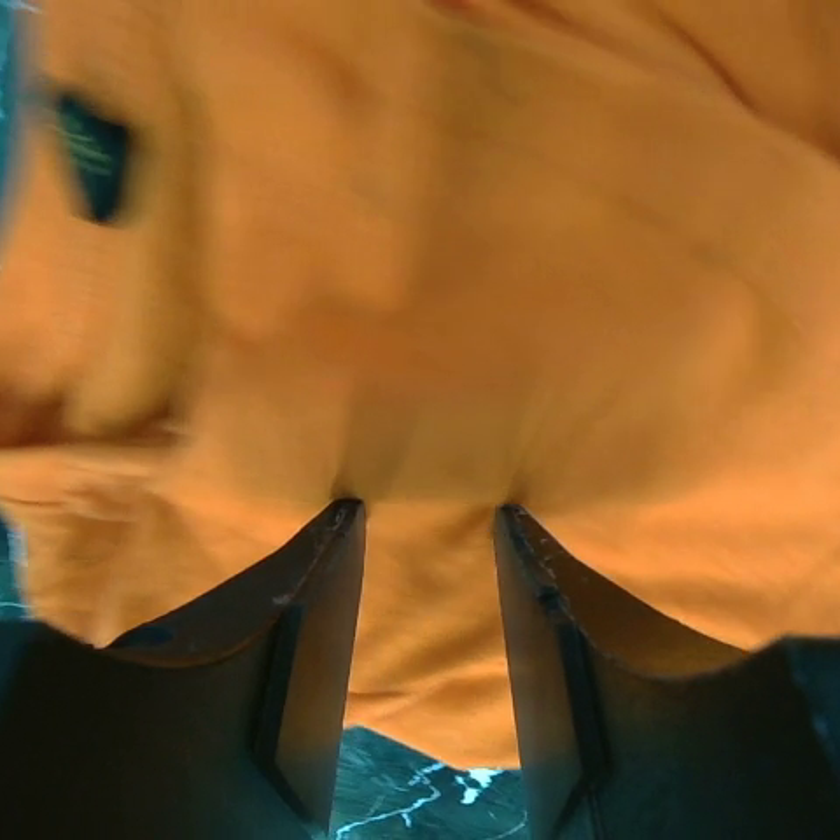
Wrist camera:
tcp to the orange cloth located at (x=630, y=270) along the approach axis, how far
Answer in a sentence.
Answer: The orange cloth located at (x=630, y=270) lies ahead of the gripper tips, along the gripper axis, by 0.017m.
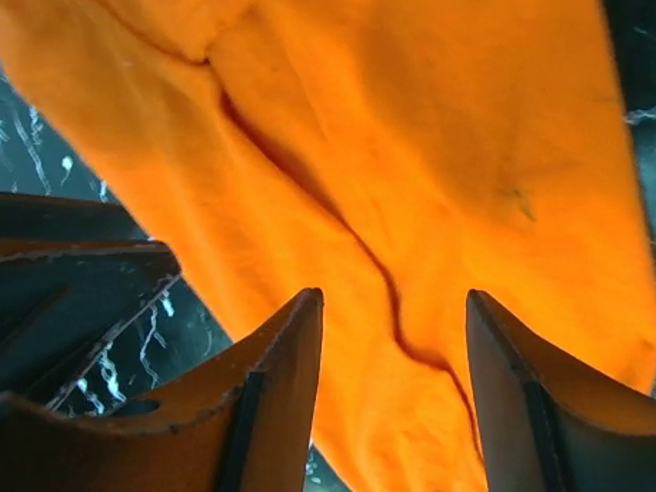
tcp to the orange cloth located at (x=340, y=83) along the approach axis, how far
Answer in a sentence.
Answer: The orange cloth located at (x=340, y=83) lies ahead of the gripper tips, along the gripper axis, by 0.062m.
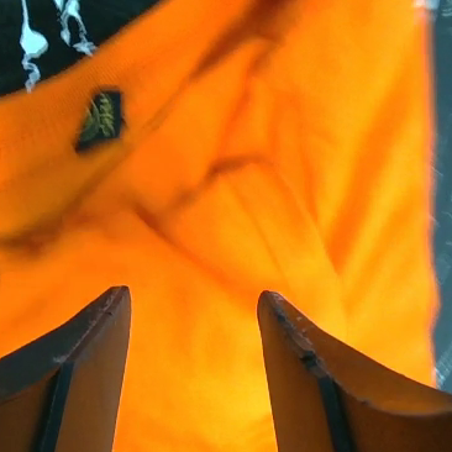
tcp to the orange cloth located at (x=268, y=167) along the approach axis, how far
Answer in a sentence.
Answer: The orange cloth located at (x=268, y=167) lies ahead of the gripper tips, along the gripper axis, by 0.055m.
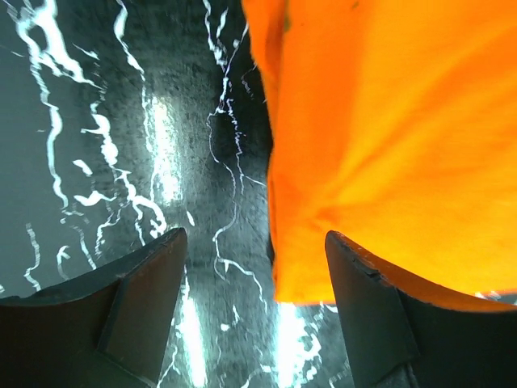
tcp to the orange cloth located at (x=392, y=93) along the approach axis, how far
Answer in a sentence.
Answer: The orange cloth located at (x=392, y=93) lies ahead of the gripper tips, along the gripper axis, by 0.054m.
